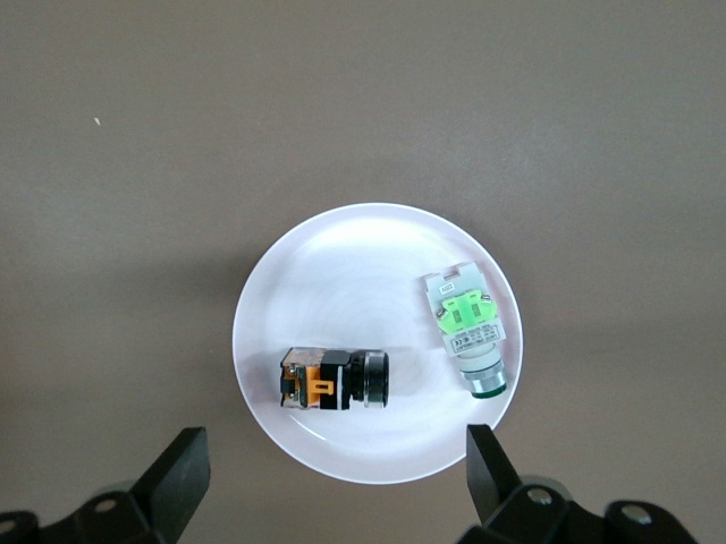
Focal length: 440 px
Prompt: What's the distance to the orange switch at column 334, row 380 from the camera position? Tell me briefly.
Response: 26.4 cm, roughly.

Prompt: How far back from the lens is the pink plate at column 363, row 272? Tell me briefly.
Response: 28.8 cm.

Prompt: Estimate the real-world distance between the pink plate at column 363, row 272 and the orange switch at column 334, row 380. Tell me briefly.
Response: Approximately 7.2 cm.

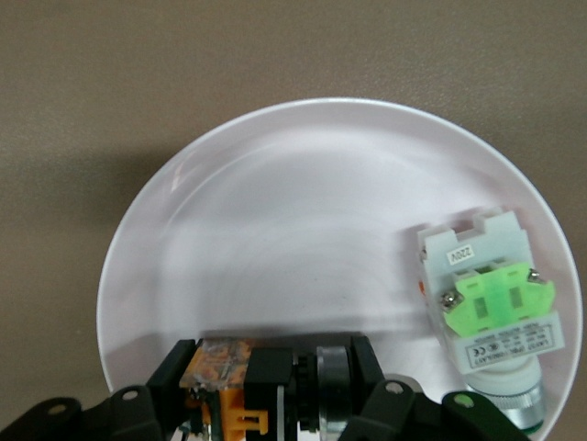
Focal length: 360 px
Prompt: What's the distance to the orange switch at column 240, row 387 from the camera position? Tell me briefly.
Response: 12.3 cm, roughly.

Prompt: How far back from the lens is point column 275, row 135? Tell me briefly.
Response: 13.0 cm.

Prompt: Estimate the real-world distance between point column 18, row 219 and point column 542, row 108. Tell me briefly.
Response: Approximately 21.5 cm.

